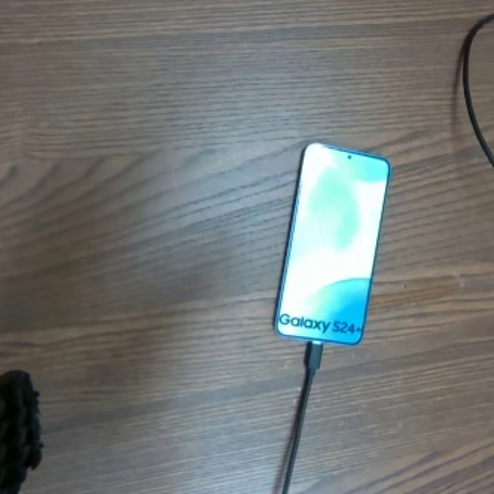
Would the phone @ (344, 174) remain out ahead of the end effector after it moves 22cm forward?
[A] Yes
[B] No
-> [A]
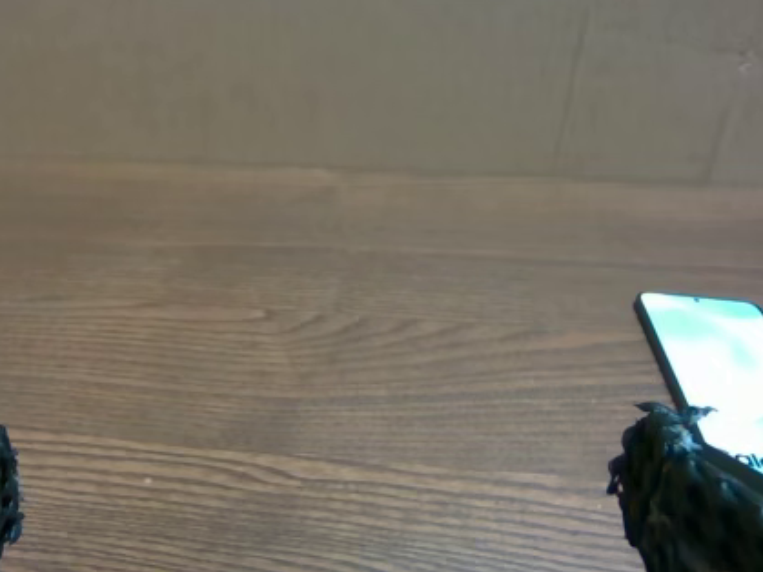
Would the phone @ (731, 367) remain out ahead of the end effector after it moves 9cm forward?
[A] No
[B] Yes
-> [B]
